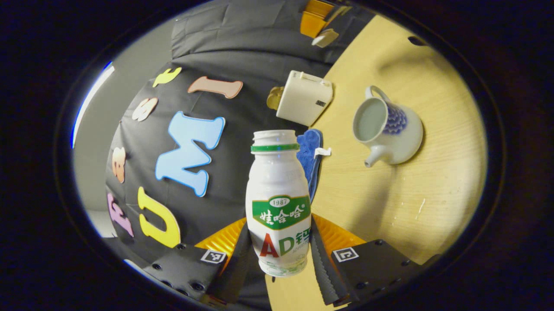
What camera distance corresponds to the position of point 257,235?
97 millimetres

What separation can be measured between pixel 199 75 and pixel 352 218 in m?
0.92

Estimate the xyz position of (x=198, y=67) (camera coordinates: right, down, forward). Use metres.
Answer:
(-0.472, -0.607, 0.545)

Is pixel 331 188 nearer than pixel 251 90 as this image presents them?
Yes

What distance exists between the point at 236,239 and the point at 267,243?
2.6 cm

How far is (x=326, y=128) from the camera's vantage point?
0.42 meters

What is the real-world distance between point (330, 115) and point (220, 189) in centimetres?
50.3

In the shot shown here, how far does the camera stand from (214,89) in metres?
0.55

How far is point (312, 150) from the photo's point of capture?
0.44m

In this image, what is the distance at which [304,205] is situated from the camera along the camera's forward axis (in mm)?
99

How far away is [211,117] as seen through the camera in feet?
1.72

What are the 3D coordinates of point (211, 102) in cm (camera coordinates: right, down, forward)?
(-30.0, -28.5, 53.3)

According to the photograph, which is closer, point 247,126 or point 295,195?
point 295,195

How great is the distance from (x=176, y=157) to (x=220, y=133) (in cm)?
23.2

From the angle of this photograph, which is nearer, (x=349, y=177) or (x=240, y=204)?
(x=349, y=177)

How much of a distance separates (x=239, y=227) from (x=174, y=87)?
0.86 metres

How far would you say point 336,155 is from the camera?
331mm

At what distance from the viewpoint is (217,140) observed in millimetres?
510

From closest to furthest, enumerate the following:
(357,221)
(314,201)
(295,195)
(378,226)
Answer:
(295,195) < (378,226) < (357,221) < (314,201)

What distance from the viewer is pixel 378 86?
0.20m

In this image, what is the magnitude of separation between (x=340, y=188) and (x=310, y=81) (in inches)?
14.01

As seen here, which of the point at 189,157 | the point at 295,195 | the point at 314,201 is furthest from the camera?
the point at 189,157

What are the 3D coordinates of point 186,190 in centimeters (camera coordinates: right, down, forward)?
(-36.9, 15.1, 45.9)
